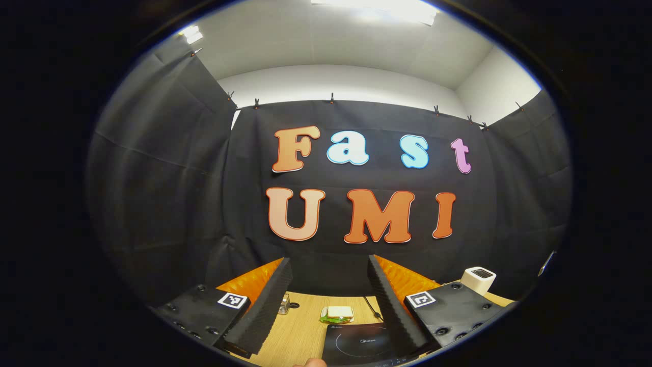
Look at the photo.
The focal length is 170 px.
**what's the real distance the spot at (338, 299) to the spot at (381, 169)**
~79.2 cm

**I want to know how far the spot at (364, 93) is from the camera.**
About 139.2 cm.

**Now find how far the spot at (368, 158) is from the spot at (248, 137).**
They're about 70.7 cm apart.

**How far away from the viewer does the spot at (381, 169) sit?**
That's 75.0 cm.

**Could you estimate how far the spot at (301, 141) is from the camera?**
Estimated at 83.1 cm.

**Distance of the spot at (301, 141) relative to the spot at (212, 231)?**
Around 72.6 cm, point to point.

